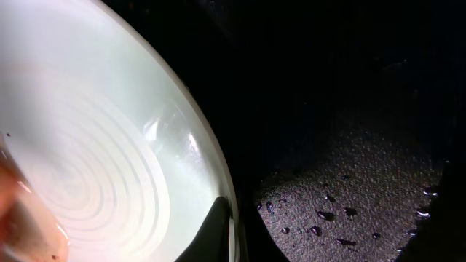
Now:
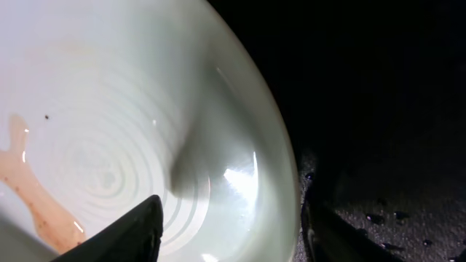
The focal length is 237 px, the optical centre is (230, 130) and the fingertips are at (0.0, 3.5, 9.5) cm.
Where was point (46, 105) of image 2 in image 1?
[8, 123]
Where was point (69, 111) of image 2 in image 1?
[30, 127]
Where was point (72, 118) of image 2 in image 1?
[33, 134]
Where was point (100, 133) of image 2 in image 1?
[62, 147]
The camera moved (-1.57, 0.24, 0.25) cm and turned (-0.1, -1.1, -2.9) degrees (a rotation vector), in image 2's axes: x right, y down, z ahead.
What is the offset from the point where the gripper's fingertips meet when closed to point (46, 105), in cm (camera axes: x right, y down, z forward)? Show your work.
Same point in image 1: (8, 123)
Lens distortion: small
Corrected for the turn = (8, 123) rotated by (0.1, 1.1, 2.9) degrees = (17, 112)
Disparity in x = 17 - 46 = -29 px
Pixels from centre = 17 - 230 = -213 px
Depth = (focal length * move right - pixels from centre * move ahead) / disparity = (237 * (-1.57) - (-213) * 0.25) / (-29) = (-372.09 - (-53.25)) / (-29) = -318.84 / (-29) = 11.0 cm
Right of the camera: about -8.7 cm
Down from the camera: about -1.2 cm
From the fingertips = (right, down, depth) - fingertips = (-8.7, -1.2, 11.0) - (0.0, 3.5, 9.5) = (-8.7, -4.7, 1.5) cm
Would the fingertips close on that exact spot? no
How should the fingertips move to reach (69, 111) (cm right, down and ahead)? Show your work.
Same point in image 1: (30, 127)
Lens distortion: small
Corrected for the turn = (30, 127) rotated by (0.1, 1.1, 2.9) degrees = (38, 117)
Disparity in x = 38 - 69 = -31 px
Pixels from centre = 38 - 230 = -192 px
Depth = (focal length * move right - pixels from centre * move ahead) / disparity = (237 * (-1.57) - (-192) * 0.25) / (-31) = (-372.09 - (-48)) / (-31) = -324.09 / (-31) = 10.5 cm
Right of the camera = (x - centre x) * depth / focal length = (69 - 230) * 10.5 / 237 = -7.1 cm
Down from the camera = (y - centre y) * depth / focal length = (111 - 130) * 10.5 / 237 = -0.8 cm
From the fingertips = (right, down, depth) - fingertips = (-7.1, -0.8, 10.5) - (0.0, 3.5, 9.5) = (-7.1, -4.3, 1.0) cm
Would the fingertips close on that exact spot? no
